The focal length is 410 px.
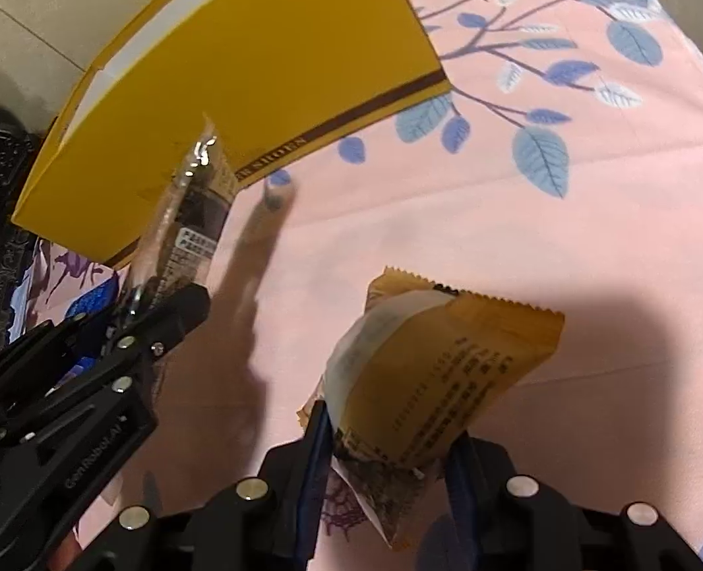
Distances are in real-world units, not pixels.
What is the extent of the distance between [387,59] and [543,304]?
144 millimetres

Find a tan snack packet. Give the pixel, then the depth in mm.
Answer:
(446, 380), 84 mm

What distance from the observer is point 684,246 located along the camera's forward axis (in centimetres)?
12.0

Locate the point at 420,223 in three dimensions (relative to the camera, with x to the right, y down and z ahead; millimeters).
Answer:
(32, -29, 188)

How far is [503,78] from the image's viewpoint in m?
0.194

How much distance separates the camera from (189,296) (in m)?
0.162

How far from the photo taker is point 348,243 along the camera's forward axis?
0.671ft

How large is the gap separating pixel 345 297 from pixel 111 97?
0.169 metres

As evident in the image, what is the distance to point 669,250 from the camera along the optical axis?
12.3cm

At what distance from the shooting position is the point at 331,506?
0.523ft

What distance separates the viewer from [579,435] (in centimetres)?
12.1

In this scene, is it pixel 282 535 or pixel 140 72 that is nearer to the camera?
pixel 282 535

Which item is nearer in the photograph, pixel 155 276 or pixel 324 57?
pixel 155 276

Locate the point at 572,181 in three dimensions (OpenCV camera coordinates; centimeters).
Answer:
(9.6, -4.7, 15.5)

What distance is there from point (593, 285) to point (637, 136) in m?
0.079

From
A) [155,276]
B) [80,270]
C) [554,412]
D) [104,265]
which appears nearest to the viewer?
[554,412]

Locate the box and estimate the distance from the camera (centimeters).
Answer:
[261,70], 18.3 centimeters

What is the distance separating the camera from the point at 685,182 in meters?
0.126

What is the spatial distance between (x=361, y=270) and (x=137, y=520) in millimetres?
150
